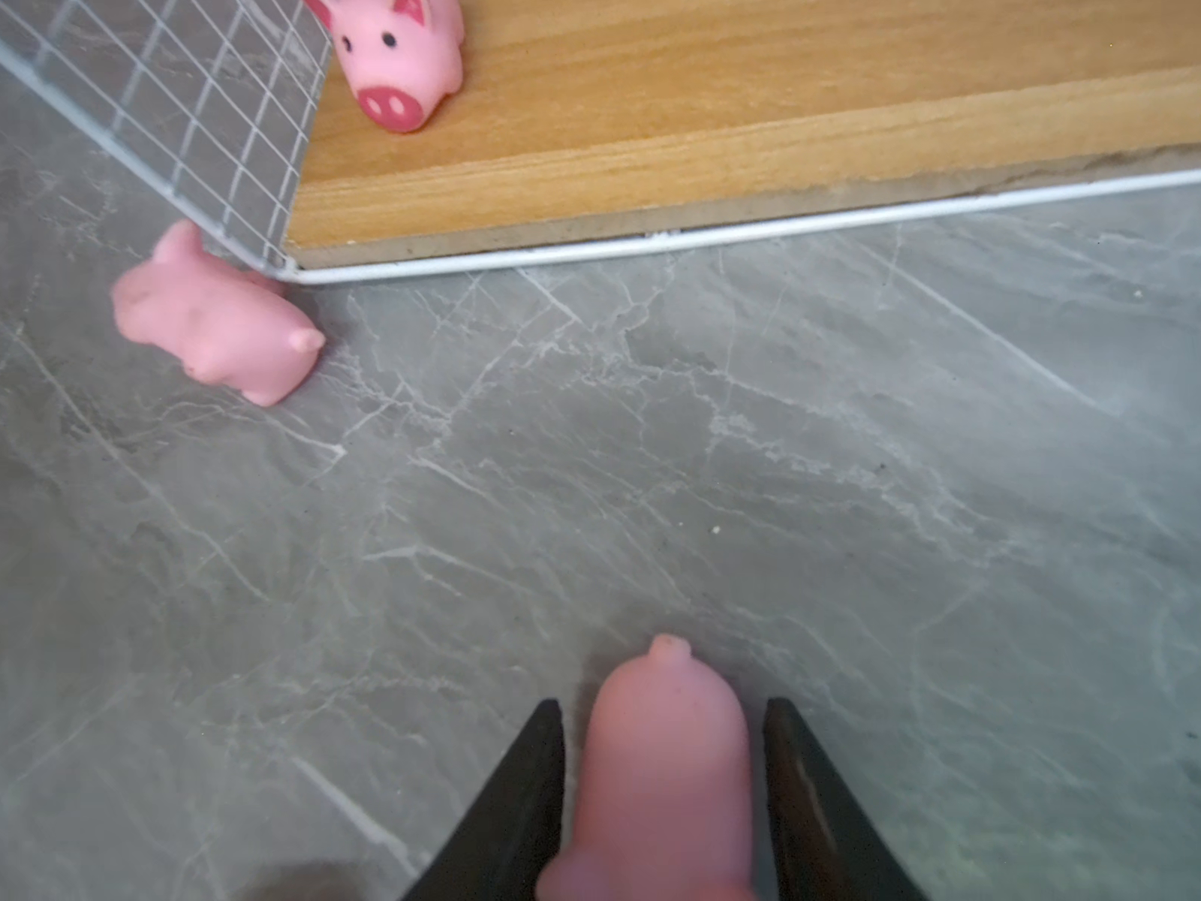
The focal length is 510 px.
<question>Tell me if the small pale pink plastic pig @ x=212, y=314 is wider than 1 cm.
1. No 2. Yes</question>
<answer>2. Yes</answer>
